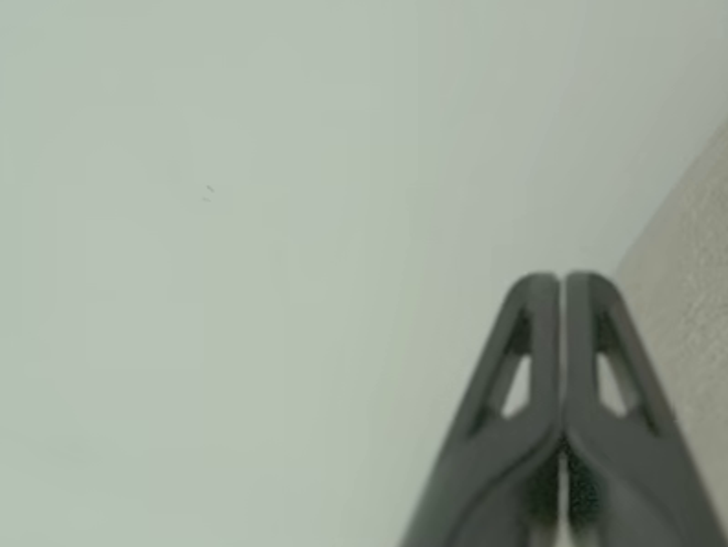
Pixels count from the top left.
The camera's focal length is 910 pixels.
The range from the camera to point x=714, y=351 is 12 inches.
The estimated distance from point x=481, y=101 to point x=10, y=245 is 16 inches.
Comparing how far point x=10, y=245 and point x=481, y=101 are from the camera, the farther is point x=10, y=245.
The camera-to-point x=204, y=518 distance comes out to 38 inches.
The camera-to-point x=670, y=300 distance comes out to 15 inches.
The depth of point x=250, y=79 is 27 inches.
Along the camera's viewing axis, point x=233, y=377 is 33 inches out.
